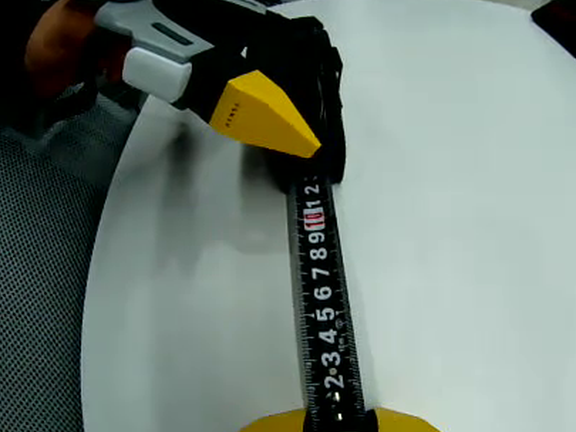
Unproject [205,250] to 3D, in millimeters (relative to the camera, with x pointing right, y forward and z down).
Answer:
(-50, 177, 20)

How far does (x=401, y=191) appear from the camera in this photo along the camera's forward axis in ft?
0.551

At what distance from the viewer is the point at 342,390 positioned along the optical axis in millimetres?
97

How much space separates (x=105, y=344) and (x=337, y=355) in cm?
15.4

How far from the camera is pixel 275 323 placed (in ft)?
0.471

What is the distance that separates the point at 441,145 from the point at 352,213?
3.28 inches

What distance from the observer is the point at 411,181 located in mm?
170

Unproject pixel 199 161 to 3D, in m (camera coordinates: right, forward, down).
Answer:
(-0.068, 0.223, -0.043)

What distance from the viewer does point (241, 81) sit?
0.396 feet

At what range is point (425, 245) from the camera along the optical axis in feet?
0.481

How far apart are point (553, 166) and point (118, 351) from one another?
0.325 meters

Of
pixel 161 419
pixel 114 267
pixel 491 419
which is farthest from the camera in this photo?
pixel 114 267

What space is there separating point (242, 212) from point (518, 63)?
0.329m

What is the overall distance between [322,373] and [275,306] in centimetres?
5.2

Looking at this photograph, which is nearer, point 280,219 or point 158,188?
point 280,219

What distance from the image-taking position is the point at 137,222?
20.7 centimetres

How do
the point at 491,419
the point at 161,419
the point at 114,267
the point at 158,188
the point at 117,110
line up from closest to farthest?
the point at 491,419 < the point at 161,419 < the point at 114,267 < the point at 158,188 < the point at 117,110

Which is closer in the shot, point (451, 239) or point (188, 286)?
point (451, 239)

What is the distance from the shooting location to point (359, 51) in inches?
10.48

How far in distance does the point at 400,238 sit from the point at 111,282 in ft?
0.627

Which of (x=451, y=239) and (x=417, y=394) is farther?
(x=451, y=239)

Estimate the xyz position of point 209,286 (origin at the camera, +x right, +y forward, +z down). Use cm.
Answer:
(-4.5, 16.3, 3.8)

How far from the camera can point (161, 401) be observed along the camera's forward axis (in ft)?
0.436
